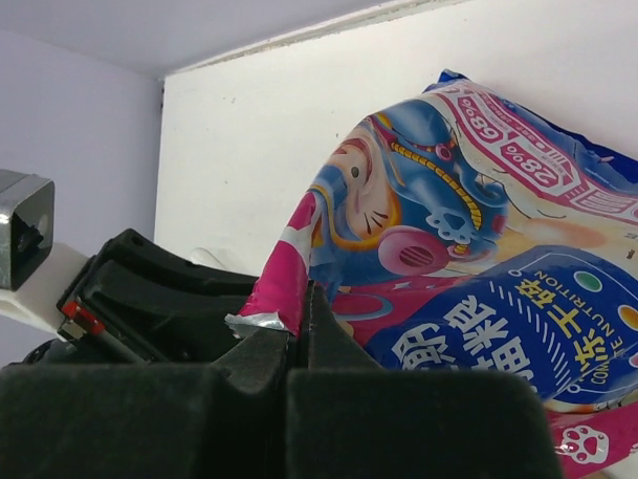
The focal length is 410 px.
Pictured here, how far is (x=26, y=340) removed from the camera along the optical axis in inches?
28.64

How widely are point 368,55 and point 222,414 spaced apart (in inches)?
20.59

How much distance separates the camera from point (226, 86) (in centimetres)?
68.0

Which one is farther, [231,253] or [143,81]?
[143,81]

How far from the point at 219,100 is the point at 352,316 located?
61.4cm

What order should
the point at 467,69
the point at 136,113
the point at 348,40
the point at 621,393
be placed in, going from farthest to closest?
the point at 136,113, the point at 348,40, the point at 467,69, the point at 621,393

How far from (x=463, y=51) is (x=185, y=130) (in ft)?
1.708

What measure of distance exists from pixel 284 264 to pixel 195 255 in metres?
0.632

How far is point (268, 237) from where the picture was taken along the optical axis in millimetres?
608

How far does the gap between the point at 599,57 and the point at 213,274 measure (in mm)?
365

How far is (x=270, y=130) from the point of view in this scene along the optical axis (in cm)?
61.0

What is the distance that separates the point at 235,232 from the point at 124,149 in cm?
34.7

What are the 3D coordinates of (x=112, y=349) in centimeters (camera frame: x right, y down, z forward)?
(-10.1, 5.4, 20.1)

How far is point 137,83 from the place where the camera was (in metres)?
0.829

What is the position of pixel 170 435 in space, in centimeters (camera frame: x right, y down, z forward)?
(-1.1, 1.5, 3.1)

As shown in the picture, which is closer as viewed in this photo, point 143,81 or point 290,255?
point 290,255

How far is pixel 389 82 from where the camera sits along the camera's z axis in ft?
1.575

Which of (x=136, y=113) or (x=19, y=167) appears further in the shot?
(x=136, y=113)

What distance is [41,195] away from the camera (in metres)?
0.185

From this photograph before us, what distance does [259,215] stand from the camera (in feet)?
2.045

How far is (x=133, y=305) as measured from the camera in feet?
0.630

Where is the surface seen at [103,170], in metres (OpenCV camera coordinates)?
(-0.420, -0.134, 0.797)

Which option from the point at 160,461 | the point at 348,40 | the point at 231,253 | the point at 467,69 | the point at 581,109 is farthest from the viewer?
the point at 231,253
